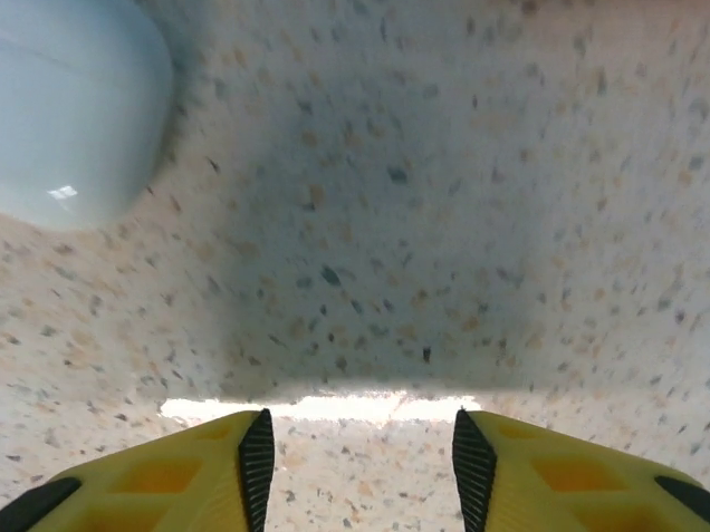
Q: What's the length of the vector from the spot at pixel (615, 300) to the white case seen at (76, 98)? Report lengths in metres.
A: Approximately 0.118 m.
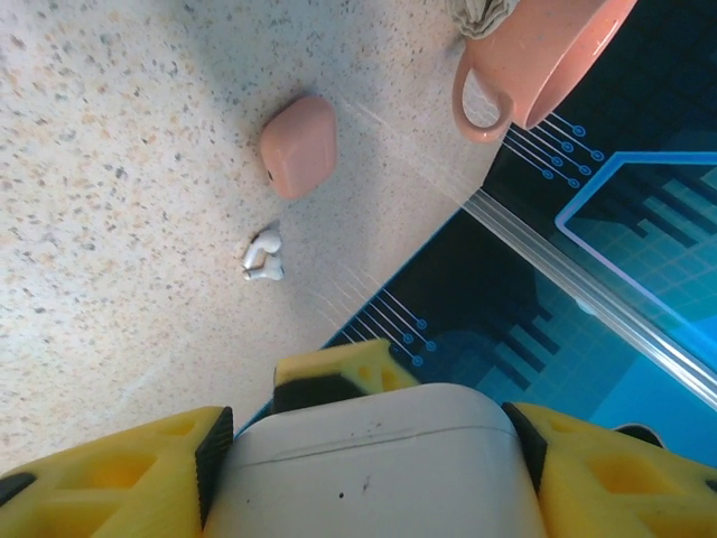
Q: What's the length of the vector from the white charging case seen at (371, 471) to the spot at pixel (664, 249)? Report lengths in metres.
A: Approximately 0.702 m.
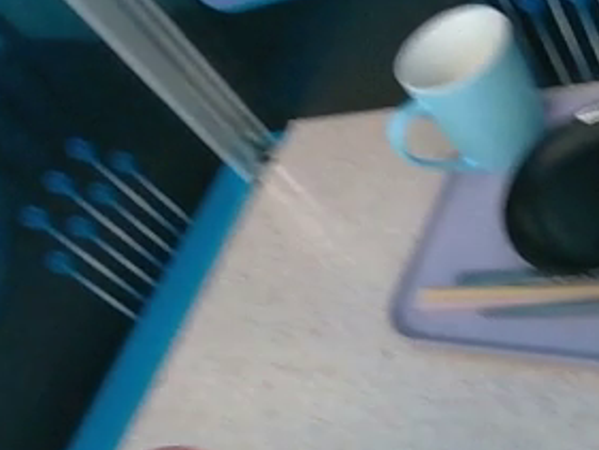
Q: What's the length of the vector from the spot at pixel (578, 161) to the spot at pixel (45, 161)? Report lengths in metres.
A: Approximately 0.442 m.
